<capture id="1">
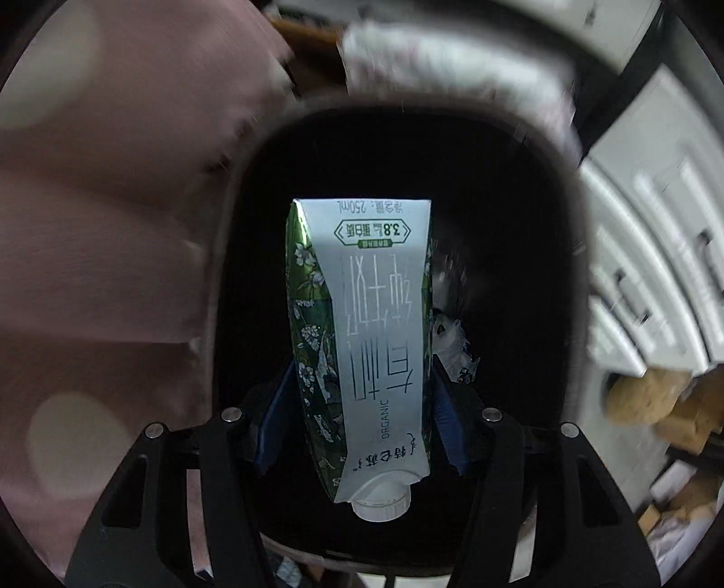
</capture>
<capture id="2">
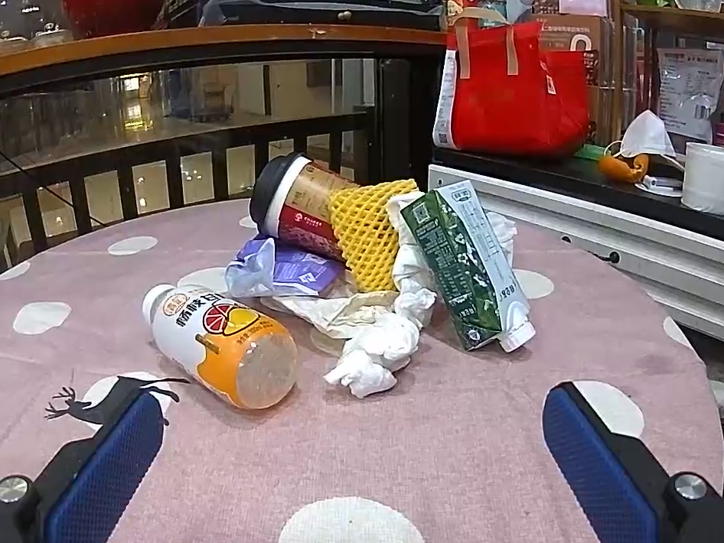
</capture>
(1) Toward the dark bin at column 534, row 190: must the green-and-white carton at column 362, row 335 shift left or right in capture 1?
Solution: Right
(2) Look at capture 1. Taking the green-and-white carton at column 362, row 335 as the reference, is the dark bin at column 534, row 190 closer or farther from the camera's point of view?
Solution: Farther
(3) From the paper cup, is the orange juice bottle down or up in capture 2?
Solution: Down
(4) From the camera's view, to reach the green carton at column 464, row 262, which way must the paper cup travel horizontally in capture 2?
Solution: Right
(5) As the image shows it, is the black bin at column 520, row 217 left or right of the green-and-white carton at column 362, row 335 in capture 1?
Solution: Right
